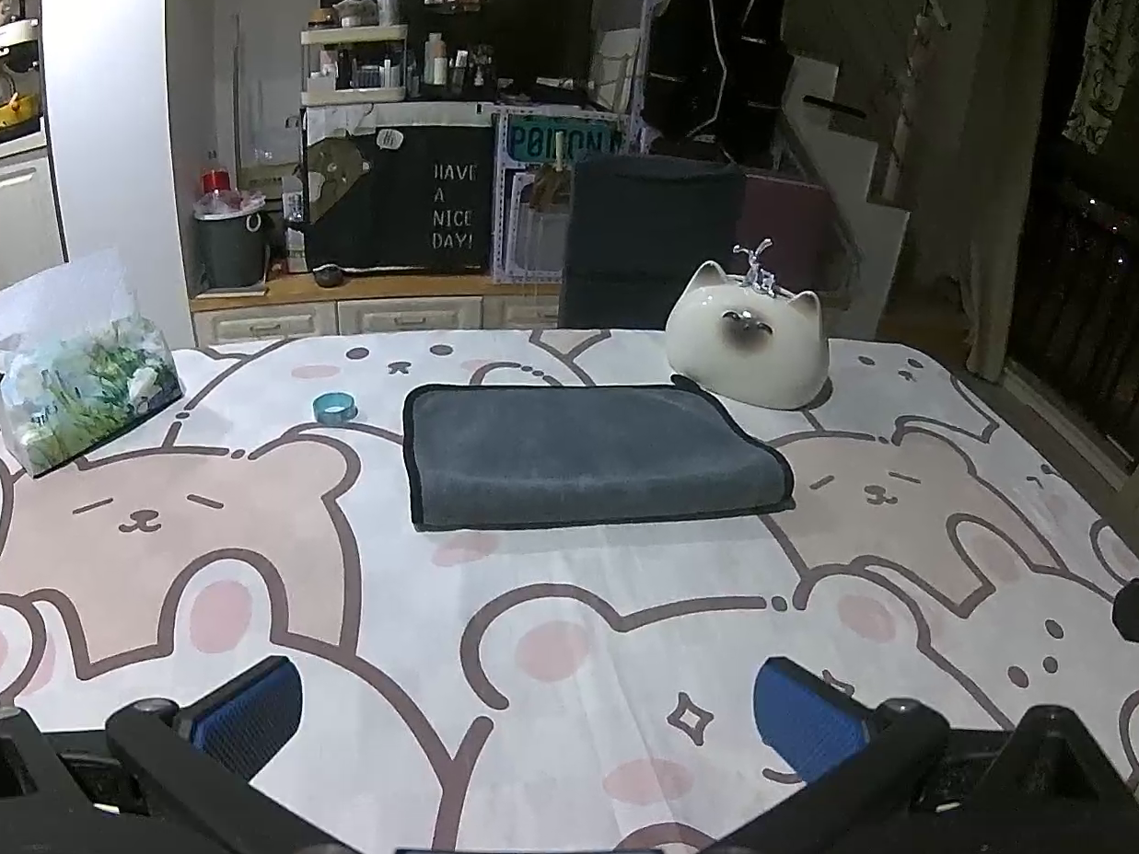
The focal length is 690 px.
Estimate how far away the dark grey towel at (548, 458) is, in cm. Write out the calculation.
True size: about 29.9 cm
Edges: (404, 458), (782, 458)
Size in pixels = 782 - 404 = 378 px
Distance = focal length * true size / size in pixels = 690 * 29.9 / 378 = 54.6 cm
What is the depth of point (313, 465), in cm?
53.8
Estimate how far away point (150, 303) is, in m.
1.992
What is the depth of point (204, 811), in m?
0.067
